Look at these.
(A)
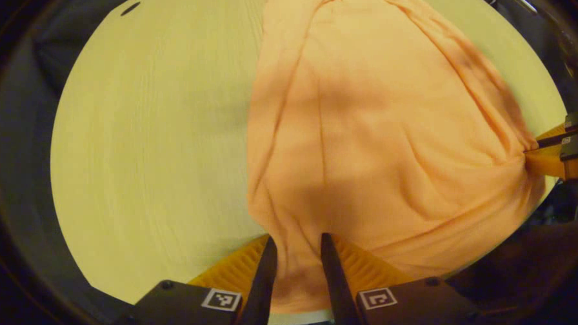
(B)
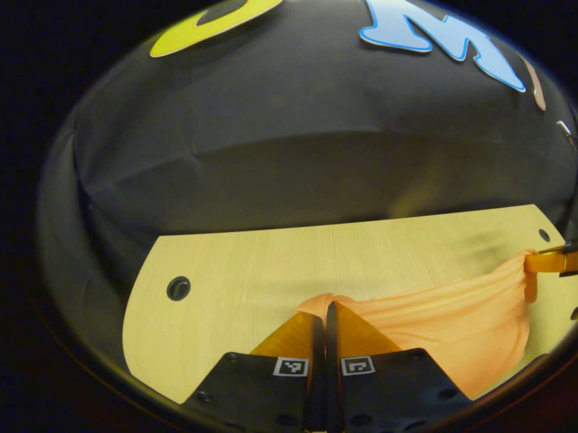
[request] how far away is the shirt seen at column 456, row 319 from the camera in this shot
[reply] 14.6 cm
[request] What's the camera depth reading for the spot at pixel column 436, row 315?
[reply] 16.3 cm
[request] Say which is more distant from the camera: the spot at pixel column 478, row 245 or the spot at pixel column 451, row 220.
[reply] The spot at pixel column 451, row 220
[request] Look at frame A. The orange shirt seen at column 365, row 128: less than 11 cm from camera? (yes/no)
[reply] No
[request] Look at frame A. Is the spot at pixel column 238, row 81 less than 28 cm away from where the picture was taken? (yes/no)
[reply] Yes
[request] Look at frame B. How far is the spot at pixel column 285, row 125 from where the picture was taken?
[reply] 26.5 cm
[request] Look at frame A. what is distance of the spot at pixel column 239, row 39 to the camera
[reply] 18.0 cm
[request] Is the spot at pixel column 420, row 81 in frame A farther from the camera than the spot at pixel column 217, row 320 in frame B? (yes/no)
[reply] No
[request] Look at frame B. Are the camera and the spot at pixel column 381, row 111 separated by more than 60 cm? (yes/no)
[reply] No
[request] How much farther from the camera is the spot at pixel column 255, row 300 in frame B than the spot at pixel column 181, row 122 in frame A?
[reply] 9.2 cm
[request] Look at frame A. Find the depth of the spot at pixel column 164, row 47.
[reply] 19.3 cm
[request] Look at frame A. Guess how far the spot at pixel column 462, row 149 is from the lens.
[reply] 14.4 cm
